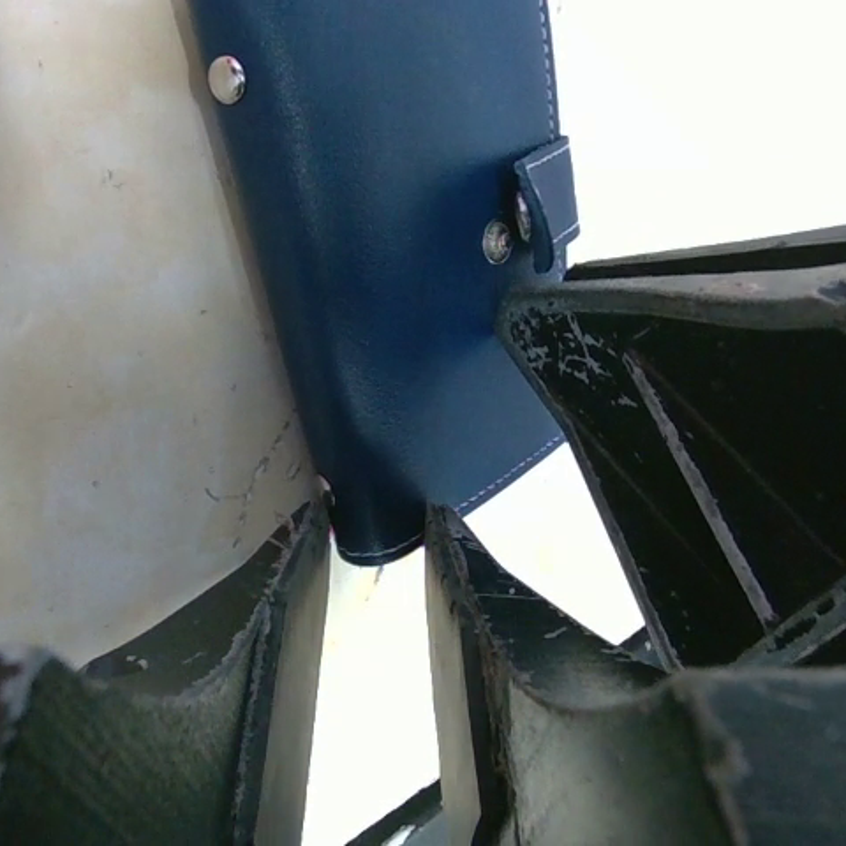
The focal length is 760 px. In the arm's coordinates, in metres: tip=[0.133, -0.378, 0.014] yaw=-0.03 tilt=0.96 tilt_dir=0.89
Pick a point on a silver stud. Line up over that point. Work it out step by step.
Silver stud: at (228, 78)
Where the gripper would land: (366, 521)
Gap right in the picture: about -0.031 m
Gap up in the picture: about 0.076 m
Picture right, in the arm's axes = (cos(yaw), sin(yaw)) = (cos(-0.03), sin(-0.03)) = (1.000, -0.030)
Picture up, in the arm's axes = (-sin(yaw), cos(yaw)) = (0.030, 1.000)
Move = gap right * picture right + gap up * picture up = -0.031 * (1.000, -0.030) + 0.076 * (0.030, 1.000) = (-0.029, 0.077) m
Goal = tip + move = (0.133, -0.378) + (-0.029, 0.077) = (0.104, -0.301) m
Distance to move = sqrt((-0.029)^2 + 0.077^2) = 0.082 m
Lined up before moving (within 0.02 m)? 0.082 >= 0.02, so no
